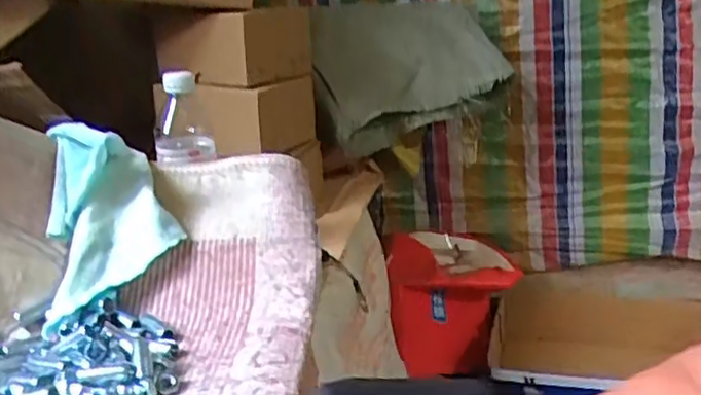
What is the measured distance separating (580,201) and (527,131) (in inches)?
7.64

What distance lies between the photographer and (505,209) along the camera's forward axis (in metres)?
1.538

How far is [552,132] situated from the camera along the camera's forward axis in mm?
1434

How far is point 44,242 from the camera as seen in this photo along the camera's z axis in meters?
0.582

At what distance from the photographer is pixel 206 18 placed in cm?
84.3

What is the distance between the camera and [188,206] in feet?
2.023

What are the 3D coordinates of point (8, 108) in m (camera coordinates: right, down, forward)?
(-0.399, -0.104, 0.783)

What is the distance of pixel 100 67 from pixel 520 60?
776 millimetres

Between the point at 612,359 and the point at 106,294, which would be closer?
the point at 106,294

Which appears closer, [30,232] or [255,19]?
[30,232]

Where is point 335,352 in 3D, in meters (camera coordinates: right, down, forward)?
(-0.015, 0.154, 0.668)

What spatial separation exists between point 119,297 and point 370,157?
64.1 centimetres

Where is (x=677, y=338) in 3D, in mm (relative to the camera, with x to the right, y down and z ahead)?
(734, 317, 1506)

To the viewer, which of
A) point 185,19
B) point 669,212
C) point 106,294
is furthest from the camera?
point 669,212

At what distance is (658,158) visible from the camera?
1.359 metres

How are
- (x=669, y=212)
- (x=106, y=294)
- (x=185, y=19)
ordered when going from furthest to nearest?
(x=669, y=212) > (x=185, y=19) > (x=106, y=294)

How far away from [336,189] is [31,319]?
595 mm

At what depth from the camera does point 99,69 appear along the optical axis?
1071 mm

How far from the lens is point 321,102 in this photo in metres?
0.946

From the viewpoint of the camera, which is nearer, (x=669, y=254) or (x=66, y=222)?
(x=66, y=222)

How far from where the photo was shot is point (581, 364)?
1.487m

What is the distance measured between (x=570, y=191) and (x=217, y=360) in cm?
109.6

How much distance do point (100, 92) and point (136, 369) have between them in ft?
2.489
